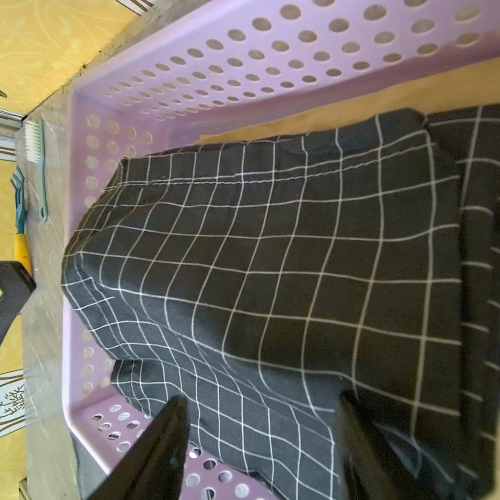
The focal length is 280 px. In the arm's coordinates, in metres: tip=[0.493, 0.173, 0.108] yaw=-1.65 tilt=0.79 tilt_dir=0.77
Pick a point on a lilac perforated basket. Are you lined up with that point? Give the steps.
Lilac perforated basket: at (252, 61)
Going straight down, the gripper lands at: (277, 396)
Error right in the picture ≈ -0.033 m
Error up in the picture ≈ 0.146 m
Picture right, in the arm's axes = (cos(yaw), sin(yaw)) = (cos(-1.65), sin(-1.65)) = (-0.079, -0.997)
Picture up, in the arm's axes = (-sin(yaw), cos(yaw)) = (0.997, -0.079)
Move = error right × picture right + error up × picture up = -0.033 × (-0.079, -0.997) + 0.146 × (0.997, -0.079) = (0.148, 0.021) m
Target = tip + move = (0.493, 0.173) + (0.148, 0.021) = (0.641, 0.194) m
Length of the move = √(0.148² + 0.021²) = 0.149 m
Lined up (within 0.02 m)? 0.149 ≥ 0.02, so no
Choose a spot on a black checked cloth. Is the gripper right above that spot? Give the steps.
Black checked cloth: at (282, 271)
Going straight down, the gripper lands at: (277, 396)
Error right in the picture ≈ -0.004 m
Error up in the picture ≈ 0.043 m
Picture right, in the arm's axes = (cos(yaw), sin(yaw)) = (cos(-1.65), sin(-1.65)) = (-0.079, -0.997)
Picture up, in the arm's axes = (-sin(yaw), cos(yaw)) = (0.997, -0.079)
Move = error right × picture right + error up × picture up = -0.004 × (-0.079, -0.997) + 0.043 × (0.997, -0.079) = (0.043, 0.001) m
Target = tip + move = (0.493, 0.173) + (0.043, 0.001) = (0.536, 0.174) m
Length of the move = √(0.043² + 0.001²) = 0.043 m
Lined up (within 0.02 m)? 0.043 ≥ 0.02, so no
